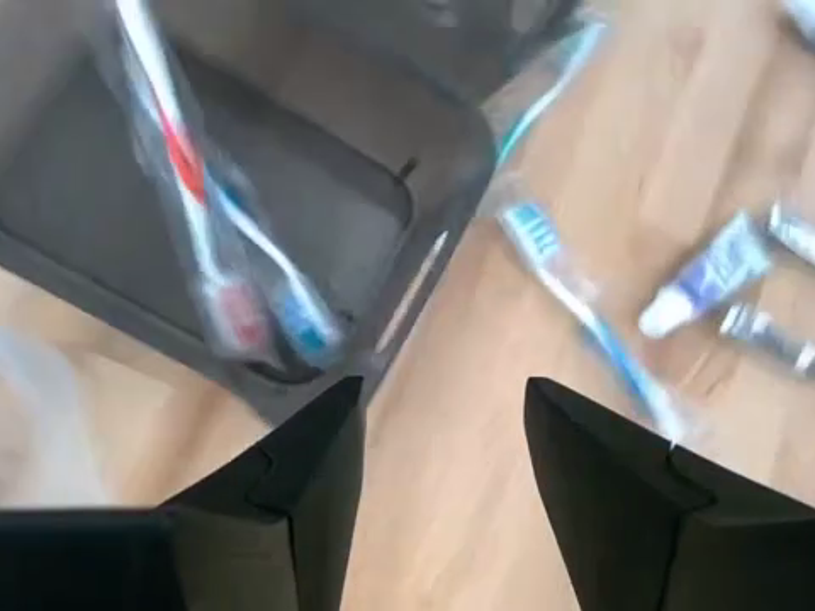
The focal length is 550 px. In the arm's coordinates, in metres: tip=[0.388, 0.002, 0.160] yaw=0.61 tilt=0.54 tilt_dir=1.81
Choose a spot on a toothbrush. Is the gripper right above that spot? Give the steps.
Toothbrush: pixel (523, 221)
Where the gripper would land: (351, 400)
Error right in the image ≈ 0.086 m
Error up in the image ≈ 0.090 m
Image right, in the arm's axes = (cos(yaw), sin(yaw)) = (cos(0.61), sin(0.61)) = (0.820, 0.573)
Image up, in the arm's axes = (-sin(yaw), cos(yaw)) = (-0.573, 0.820)
Move = error right × image right + error up × image up = 0.086 × (0.820, 0.573) + 0.090 × (-0.573, 0.820) = (0.019, 0.123) m
Target = tip + move = (0.388, 0.002) + (0.019, 0.123) = (0.407, 0.125) m
Length of the move = √(0.019² + 0.123²) = 0.124 m
Lined up (within 0.02 m)? 0.124 ≥ 0.02, so no
